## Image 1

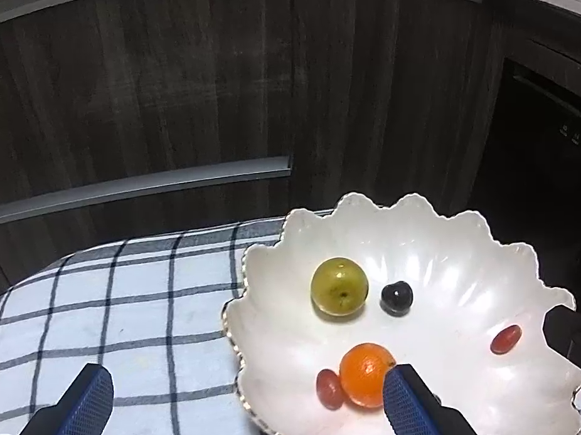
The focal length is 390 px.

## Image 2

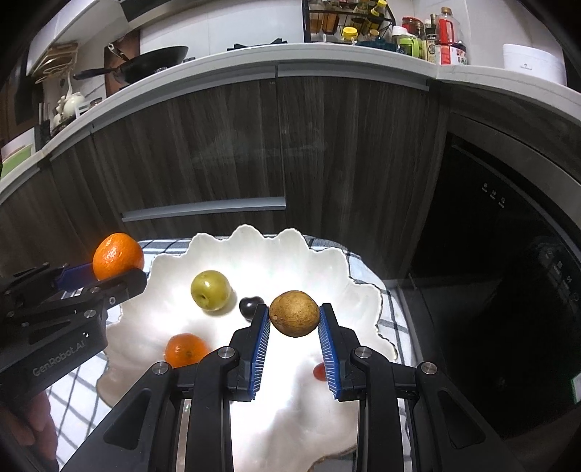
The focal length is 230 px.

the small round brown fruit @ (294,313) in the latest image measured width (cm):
2.4
